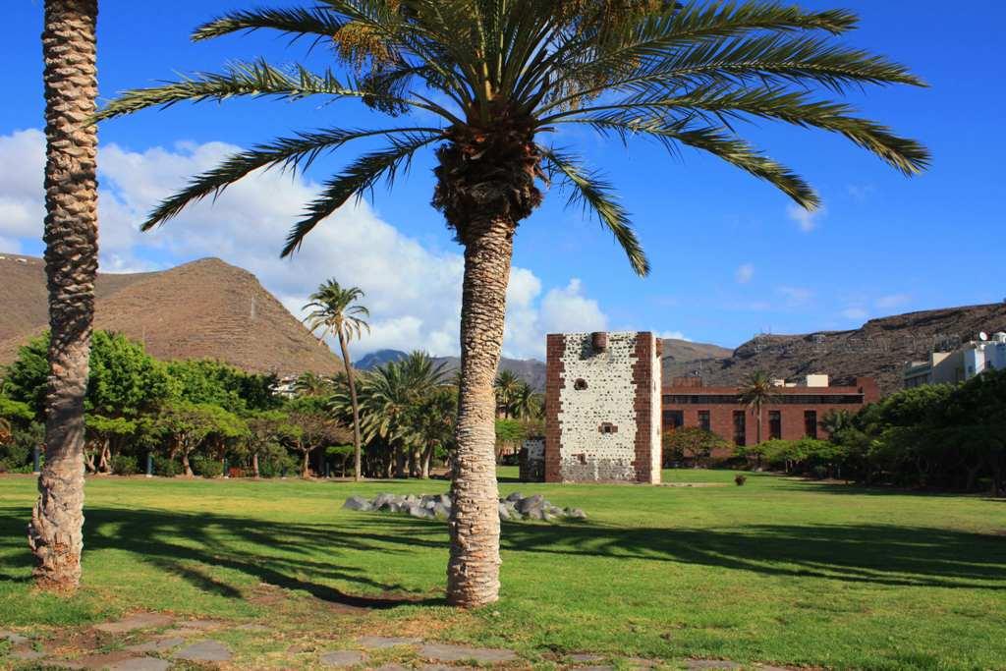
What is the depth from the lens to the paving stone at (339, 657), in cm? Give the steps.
Edges: (320, 659), (364, 659)
Real span across the view: about 34.9 cm
Span in the image = 364 - 320 = 44 px
Focal length: about 900 px
Distance from the camera = focal length * real span / span in the image = 900 * 34.9 / 44 = 713.9 cm
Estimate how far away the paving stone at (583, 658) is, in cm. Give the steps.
Edges: (568, 657), (601, 659)
Real span across the view: about 26.2 cm
Span in the image = sqrt((601 - 568)^2 + (659 - 657)^2) = 33 px
Distance from the camera = focal length * real span / span in the image = 900 * 26.2 / 33 = 714.5 cm
